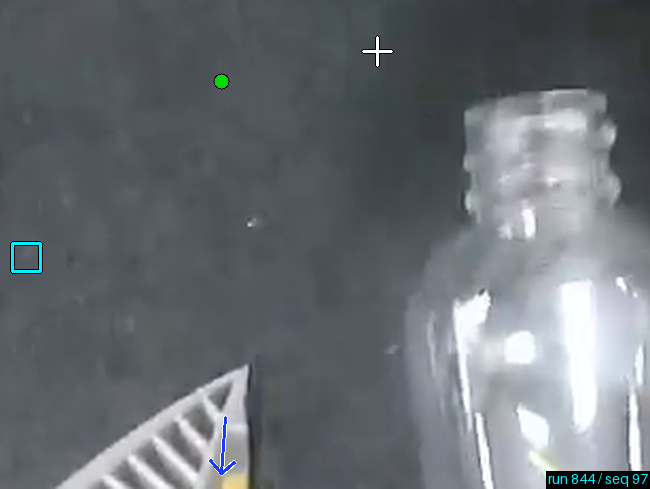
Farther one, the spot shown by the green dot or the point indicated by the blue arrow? the spot shown by the green dot
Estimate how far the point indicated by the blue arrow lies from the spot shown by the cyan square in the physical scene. 73 mm
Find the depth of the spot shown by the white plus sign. 147 mm
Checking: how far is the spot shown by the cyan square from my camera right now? 170 mm
